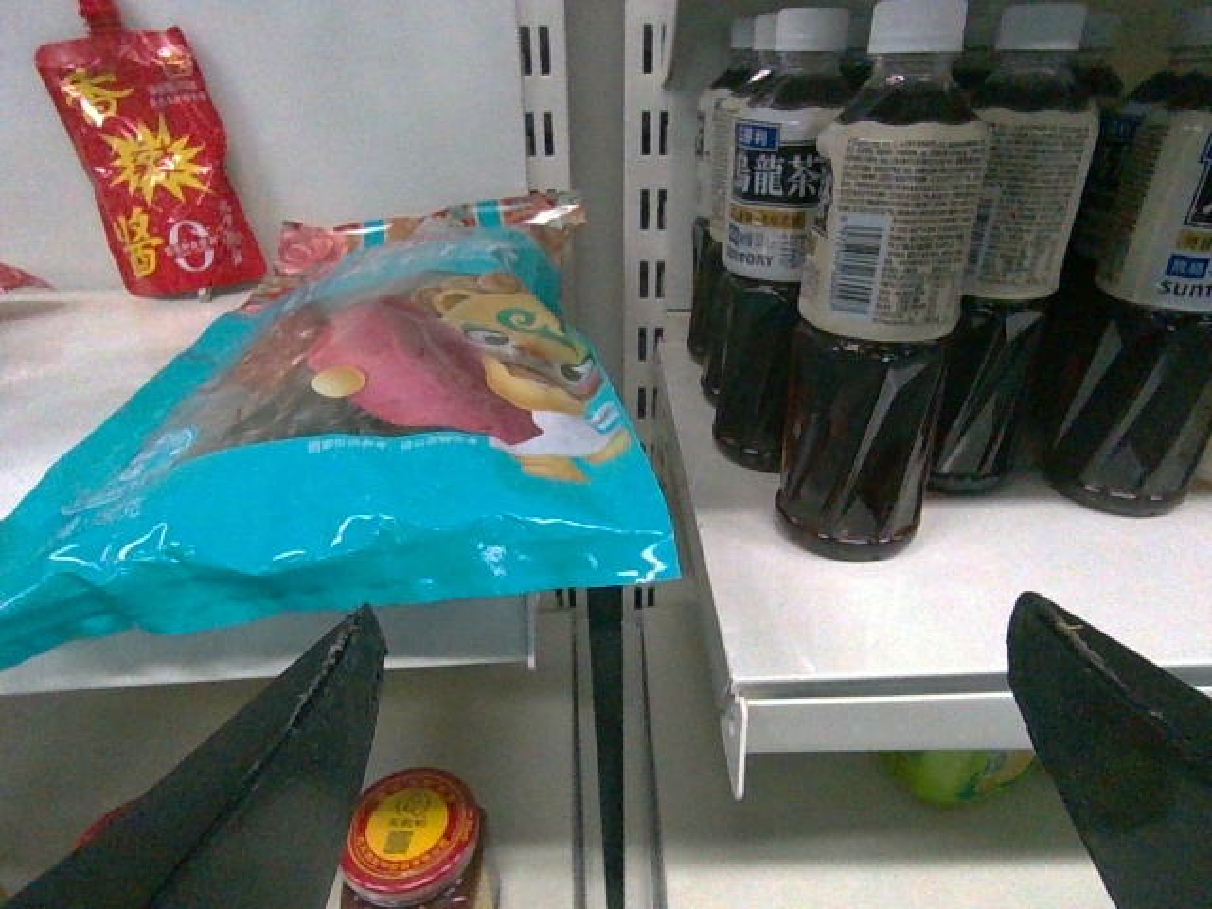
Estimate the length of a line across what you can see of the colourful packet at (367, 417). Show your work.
Physical span ≈ 20.0 cm
Opposite edges: (65, 456), (610, 386)
Apparent span = √((610 − 65)² + (456 − 386)²) = 549 px
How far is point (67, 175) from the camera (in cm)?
48.3
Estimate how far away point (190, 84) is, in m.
0.455
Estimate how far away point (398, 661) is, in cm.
24.1
